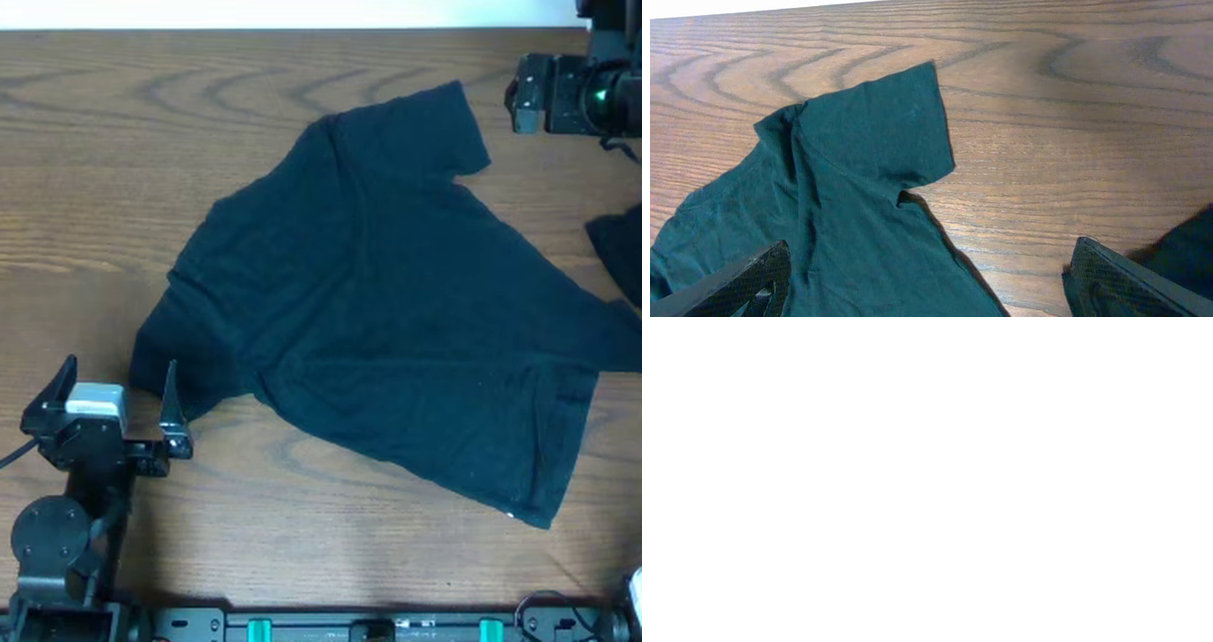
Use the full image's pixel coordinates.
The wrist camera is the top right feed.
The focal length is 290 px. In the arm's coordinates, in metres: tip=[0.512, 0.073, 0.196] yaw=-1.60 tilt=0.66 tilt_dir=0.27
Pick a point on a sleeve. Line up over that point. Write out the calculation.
Sleeve: at (887, 123)
Where the gripper would land: (974, 230)
Error right in the picture: about -0.095 m
Error up in the picture: about 0.117 m
Picture right, in the arm's axes = (cos(yaw), sin(yaw)) = (cos(-1.60), sin(-1.60)) = (-0.029, -1.000)
Picture up, in the arm's axes = (-sin(yaw), cos(yaw)) = (1.000, -0.029)
Move = error right * picture right + error up * picture up = -0.095 * (-0.029, -1.000) + 0.117 * (1.000, -0.029) = (0.120, 0.092) m
New position = tip + move = (0.512, 0.073) + (0.120, 0.092) = (0.632, 0.165) m
Length of the move = sqrt(0.120^2 + 0.092^2) = 0.151 m
Already lined up (within 0.02 m)? 0.151 >= 0.02, so no
